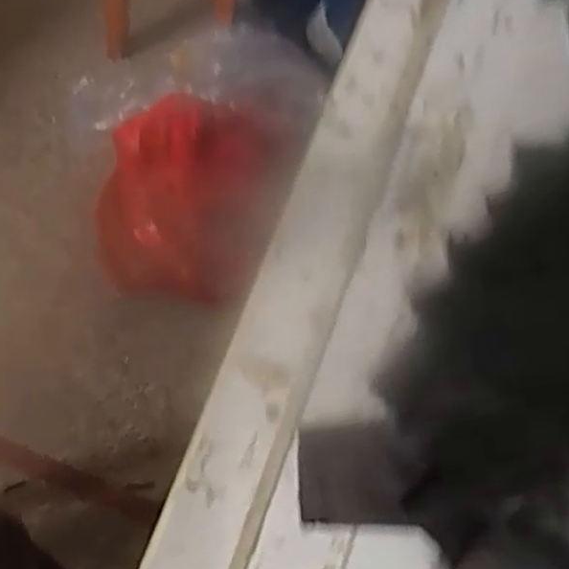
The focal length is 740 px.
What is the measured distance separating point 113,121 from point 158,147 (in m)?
0.085

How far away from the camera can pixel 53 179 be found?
4.430 feet

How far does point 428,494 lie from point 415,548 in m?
0.029

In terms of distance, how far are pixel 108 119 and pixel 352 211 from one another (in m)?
0.762

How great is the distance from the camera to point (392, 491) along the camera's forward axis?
410 millimetres

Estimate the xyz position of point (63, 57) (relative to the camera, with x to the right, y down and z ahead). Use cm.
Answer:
(-47.2, -48.0, 154.6)

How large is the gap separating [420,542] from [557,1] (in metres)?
0.404

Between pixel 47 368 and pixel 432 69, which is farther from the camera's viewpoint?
pixel 47 368

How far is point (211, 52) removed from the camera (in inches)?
49.26

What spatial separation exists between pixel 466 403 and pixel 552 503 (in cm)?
6.2

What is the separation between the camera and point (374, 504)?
408 mm

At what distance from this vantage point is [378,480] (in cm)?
41.2

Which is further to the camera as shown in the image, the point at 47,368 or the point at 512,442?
the point at 47,368

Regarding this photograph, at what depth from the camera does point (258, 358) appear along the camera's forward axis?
1.431ft

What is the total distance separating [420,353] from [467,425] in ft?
0.163

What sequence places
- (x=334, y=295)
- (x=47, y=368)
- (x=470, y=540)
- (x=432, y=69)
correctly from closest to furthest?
(x=470, y=540) < (x=334, y=295) < (x=432, y=69) < (x=47, y=368)

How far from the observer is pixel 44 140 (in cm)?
136.7

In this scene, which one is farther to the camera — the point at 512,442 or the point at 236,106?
the point at 236,106

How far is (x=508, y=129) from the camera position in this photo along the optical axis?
537 mm

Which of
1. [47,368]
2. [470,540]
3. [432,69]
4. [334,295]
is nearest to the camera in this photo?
[470,540]

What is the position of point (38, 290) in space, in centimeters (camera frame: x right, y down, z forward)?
(-43.5, 1.1, 125.4)

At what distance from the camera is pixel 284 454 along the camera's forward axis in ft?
1.362

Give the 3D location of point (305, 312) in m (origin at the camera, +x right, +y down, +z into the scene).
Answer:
(0.009, 0.018, 0.455)
